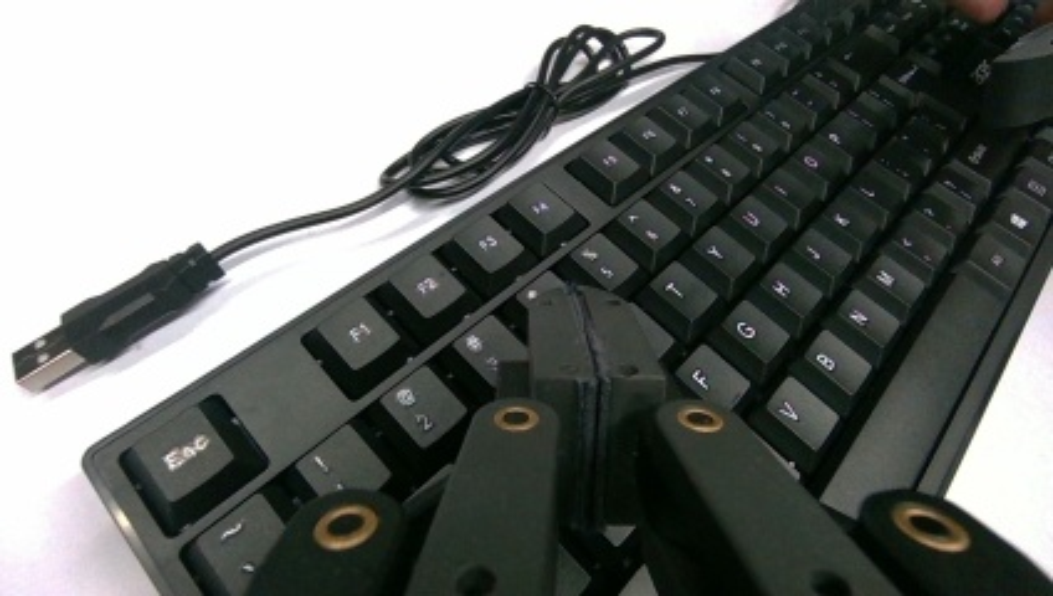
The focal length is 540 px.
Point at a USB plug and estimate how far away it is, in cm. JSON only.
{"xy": [115, 316], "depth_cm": 12.3}
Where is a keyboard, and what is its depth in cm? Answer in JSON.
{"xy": [795, 204], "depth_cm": 15.9}
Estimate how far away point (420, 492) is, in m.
0.10
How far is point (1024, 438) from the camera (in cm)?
14.7
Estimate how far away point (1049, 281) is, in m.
0.18
